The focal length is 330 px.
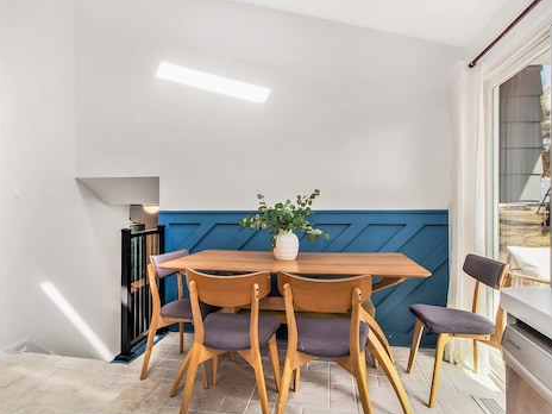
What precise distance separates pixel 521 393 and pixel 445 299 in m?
2.15

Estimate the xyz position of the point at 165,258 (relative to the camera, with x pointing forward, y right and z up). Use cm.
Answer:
(232, -80, -38)

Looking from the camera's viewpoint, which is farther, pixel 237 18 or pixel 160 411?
pixel 237 18

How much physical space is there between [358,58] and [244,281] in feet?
7.22

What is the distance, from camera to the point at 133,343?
8.69 ft

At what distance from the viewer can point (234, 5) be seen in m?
2.93

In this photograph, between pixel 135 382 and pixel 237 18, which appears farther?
pixel 237 18

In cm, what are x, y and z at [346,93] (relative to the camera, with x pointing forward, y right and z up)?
(284, 60, 97)

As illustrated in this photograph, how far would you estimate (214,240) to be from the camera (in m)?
2.98

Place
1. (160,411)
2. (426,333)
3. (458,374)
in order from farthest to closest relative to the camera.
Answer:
(426,333) > (458,374) > (160,411)

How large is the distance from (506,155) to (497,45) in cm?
72

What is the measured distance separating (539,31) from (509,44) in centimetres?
24

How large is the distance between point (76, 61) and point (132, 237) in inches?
77.8

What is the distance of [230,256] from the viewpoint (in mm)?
2448

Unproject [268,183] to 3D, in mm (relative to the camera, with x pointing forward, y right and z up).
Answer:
(2938, -78, 208)

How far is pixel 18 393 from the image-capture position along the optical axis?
1952mm

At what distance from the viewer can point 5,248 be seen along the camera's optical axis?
2.47 metres

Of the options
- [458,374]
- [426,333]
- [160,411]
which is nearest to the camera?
[160,411]

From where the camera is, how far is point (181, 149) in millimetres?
3036

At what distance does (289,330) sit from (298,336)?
0.34 feet

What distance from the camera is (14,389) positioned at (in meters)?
1.99

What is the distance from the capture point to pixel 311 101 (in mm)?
2878

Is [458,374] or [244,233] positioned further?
[244,233]
